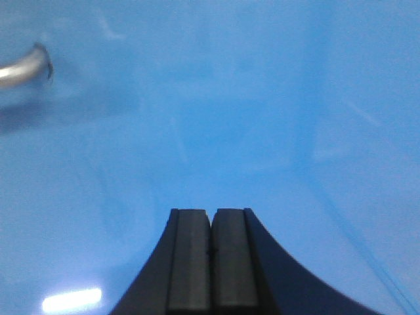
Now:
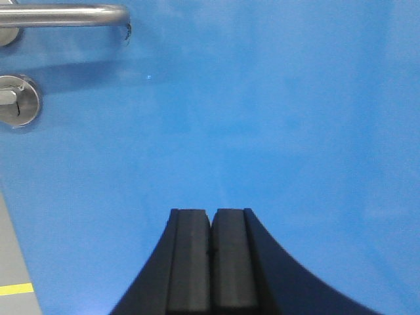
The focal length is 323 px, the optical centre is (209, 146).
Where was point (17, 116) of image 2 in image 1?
out of view
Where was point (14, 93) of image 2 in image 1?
out of view
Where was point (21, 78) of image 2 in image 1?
out of view
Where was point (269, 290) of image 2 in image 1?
on the gripper
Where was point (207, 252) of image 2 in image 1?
on the gripper
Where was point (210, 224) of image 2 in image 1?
on the gripper
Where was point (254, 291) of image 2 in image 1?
on the gripper
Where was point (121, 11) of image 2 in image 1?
[35, 61]
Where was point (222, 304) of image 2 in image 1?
on the gripper
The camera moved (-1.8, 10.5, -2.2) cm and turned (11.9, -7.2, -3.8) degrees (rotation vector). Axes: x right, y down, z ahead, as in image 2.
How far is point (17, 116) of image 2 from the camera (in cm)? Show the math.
Same point in image 1: out of view, so can't triangulate
Estimated depth ~ 35.8 cm
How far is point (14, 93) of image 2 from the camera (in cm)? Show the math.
Same point in image 1: out of view, so can't triangulate
Estimated depth ~ 33.6 cm
